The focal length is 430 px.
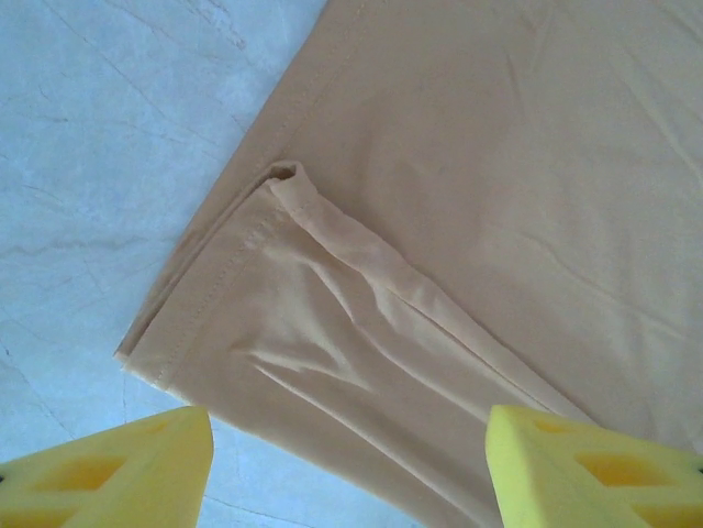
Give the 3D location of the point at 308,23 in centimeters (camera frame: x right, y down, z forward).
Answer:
(-1.4, -9.4, 16.6)

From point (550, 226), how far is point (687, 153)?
0.222 ft

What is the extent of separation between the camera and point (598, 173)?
0.187 metres

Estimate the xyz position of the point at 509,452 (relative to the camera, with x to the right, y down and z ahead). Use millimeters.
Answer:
(32, 36, 83)

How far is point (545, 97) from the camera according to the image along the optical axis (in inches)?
7.04

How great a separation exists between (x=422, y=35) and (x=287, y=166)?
0.245 ft

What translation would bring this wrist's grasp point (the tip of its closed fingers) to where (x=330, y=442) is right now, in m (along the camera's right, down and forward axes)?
(-0.008, 0.049, 0.112)

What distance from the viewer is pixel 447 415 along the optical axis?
0.206 metres

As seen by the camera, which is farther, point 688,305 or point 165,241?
point 688,305

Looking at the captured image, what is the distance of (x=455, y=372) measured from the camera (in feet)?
0.663

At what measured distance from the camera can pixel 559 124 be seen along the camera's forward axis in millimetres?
182

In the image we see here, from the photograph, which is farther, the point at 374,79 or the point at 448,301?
the point at 448,301

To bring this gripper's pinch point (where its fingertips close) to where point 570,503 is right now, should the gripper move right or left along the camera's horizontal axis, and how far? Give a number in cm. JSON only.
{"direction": "right", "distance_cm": 3.2}

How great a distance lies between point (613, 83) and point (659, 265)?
3.39 inches

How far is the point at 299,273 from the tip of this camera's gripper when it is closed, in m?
0.101

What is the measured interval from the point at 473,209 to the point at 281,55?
0.101 metres

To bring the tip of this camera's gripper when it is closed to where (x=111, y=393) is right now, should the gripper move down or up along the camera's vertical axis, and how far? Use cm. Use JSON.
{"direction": "down", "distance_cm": 2.2}

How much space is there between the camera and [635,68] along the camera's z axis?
0.179 m

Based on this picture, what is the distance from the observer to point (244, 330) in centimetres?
19.0

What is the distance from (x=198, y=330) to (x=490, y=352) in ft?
0.438

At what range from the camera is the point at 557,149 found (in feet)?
0.603

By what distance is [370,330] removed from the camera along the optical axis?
0.194m

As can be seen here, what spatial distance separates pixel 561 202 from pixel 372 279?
9.0cm

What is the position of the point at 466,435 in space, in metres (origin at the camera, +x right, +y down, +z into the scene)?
(0.059, 0.082, 0.209)
